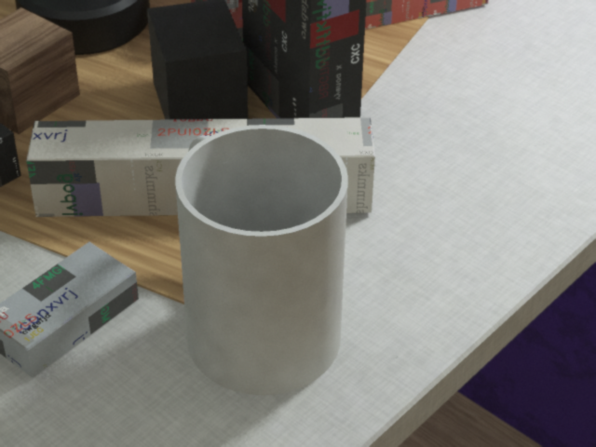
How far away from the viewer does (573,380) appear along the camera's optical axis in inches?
61.19

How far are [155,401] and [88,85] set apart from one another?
0.28m

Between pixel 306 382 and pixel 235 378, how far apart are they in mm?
38

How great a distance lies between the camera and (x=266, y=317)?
2.027 ft

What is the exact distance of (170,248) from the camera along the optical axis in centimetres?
73.6

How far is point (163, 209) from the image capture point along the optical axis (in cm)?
75.3

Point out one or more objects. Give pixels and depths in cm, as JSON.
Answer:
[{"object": "mug", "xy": [268, 277], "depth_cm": 60.0}, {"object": "box", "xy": [63, 307], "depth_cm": 67.1}]

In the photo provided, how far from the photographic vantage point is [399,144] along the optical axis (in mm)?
812

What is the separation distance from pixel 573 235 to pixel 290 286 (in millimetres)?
220

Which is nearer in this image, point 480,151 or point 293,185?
point 293,185

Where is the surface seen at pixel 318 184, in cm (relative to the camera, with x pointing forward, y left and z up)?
(65.0, -1.1, 2.0)

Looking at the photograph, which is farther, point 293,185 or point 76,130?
point 76,130

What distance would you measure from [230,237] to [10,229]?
21.2 cm

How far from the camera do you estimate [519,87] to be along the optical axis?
0.86 meters

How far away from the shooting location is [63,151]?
73.0 centimetres

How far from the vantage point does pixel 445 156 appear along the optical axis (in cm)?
80.3

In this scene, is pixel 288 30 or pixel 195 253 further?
pixel 288 30

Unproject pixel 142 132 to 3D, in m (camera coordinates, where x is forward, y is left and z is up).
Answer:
(0.744, 0.091, 0.053)
